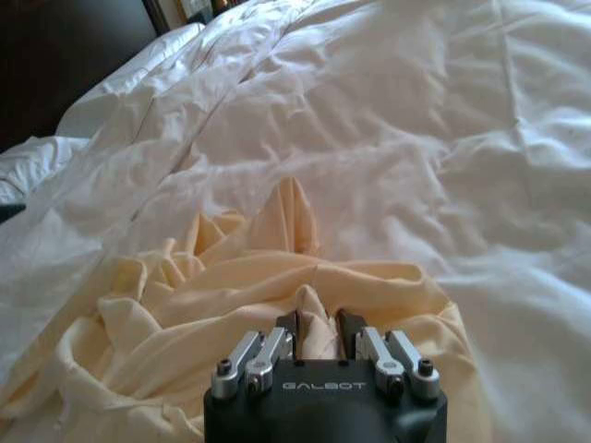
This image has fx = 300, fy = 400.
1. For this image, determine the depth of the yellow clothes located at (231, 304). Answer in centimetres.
Its depth is about 26 centimetres.
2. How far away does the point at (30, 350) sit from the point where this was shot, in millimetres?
The point at (30, 350) sits about 388 millimetres away.
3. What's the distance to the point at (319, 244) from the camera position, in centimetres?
The point at (319, 244) sits about 35 centimetres away.
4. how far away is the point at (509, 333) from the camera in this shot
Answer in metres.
0.21 metres, roughly.
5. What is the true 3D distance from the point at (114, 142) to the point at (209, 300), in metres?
Somewhere around 0.73 metres.
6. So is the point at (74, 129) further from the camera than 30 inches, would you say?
yep
